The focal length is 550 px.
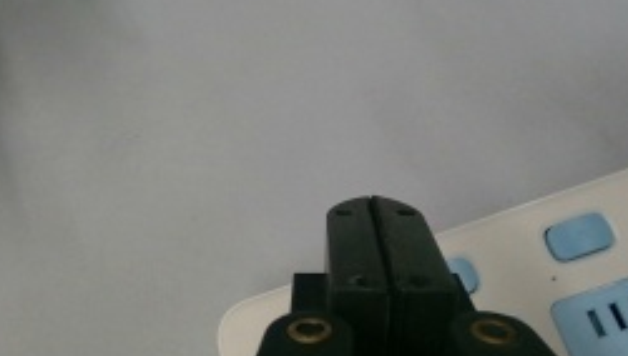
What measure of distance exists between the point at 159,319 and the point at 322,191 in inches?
3.19

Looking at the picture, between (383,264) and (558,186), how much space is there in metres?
0.141

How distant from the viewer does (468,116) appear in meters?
0.216

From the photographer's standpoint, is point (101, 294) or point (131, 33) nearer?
point (101, 294)

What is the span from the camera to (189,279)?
0.703 feet

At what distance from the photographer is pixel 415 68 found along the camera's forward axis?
229 millimetres

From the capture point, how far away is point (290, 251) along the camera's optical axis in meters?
0.210

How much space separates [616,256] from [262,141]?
0.137 meters

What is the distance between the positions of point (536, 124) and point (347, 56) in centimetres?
8.2

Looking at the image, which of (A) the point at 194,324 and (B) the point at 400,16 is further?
(B) the point at 400,16

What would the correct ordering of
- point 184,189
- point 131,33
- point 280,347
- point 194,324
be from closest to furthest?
point 280,347 → point 194,324 → point 184,189 → point 131,33

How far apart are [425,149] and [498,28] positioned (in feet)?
0.203

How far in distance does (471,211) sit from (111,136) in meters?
0.160

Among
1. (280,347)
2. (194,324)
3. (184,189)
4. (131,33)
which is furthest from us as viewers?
(131,33)

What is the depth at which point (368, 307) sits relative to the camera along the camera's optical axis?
7.4 cm

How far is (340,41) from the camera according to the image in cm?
24.2

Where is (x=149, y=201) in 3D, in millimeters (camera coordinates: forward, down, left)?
(231, 10, 70)

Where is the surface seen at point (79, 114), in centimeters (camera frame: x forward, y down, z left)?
(25.7, -3.0, 11.0)

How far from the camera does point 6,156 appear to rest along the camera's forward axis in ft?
0.841

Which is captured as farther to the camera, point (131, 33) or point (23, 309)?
point (131, 33)

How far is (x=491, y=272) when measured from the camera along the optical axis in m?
0.164

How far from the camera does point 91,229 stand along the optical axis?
0.232 m

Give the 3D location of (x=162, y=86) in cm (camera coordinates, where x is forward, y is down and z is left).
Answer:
(25.3, -4.2, 7.0)
